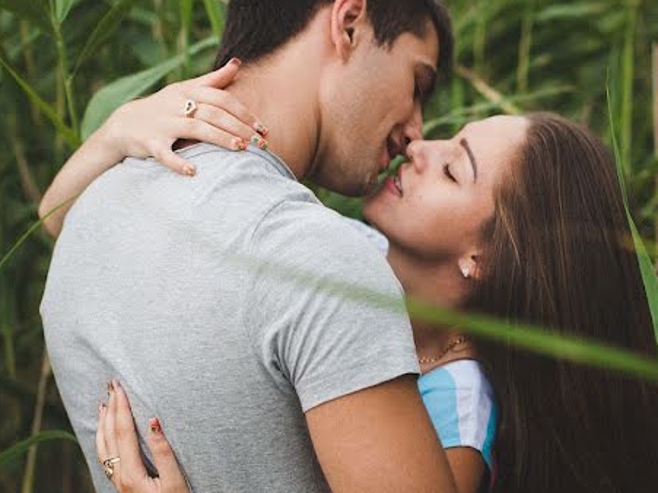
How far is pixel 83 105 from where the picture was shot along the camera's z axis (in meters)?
1.42

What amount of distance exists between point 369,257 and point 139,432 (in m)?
0.26

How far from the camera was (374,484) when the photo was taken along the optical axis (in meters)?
0.70

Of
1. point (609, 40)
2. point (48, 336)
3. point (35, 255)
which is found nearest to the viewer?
point (48, 336)

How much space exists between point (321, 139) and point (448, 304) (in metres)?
0.26

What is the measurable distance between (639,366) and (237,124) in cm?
57

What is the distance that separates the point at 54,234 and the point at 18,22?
0.46 metres

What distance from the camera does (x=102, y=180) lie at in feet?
2.92

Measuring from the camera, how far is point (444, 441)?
93 centimetres

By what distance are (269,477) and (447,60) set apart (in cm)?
58

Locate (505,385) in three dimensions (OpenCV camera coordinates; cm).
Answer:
(19, 15, 103)

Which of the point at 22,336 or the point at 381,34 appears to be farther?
the point at 22,336

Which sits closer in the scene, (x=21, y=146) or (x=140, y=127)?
(x=140, y=127)

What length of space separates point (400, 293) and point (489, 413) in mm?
259

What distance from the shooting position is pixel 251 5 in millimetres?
1024

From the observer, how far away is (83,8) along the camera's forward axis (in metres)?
1.38

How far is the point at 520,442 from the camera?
102 cm

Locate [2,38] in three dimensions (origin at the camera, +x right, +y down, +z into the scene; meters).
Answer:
(-0.44, -0.28, 1.34)

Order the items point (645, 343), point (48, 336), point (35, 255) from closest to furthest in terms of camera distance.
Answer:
point (48, 336), point (645, 343), point (35, 255)

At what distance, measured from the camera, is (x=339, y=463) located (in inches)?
27.7

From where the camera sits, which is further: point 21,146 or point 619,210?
point 21,146

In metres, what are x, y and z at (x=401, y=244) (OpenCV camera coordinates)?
(0.09, 0.00, 1.11)

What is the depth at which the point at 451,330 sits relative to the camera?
1120 mm
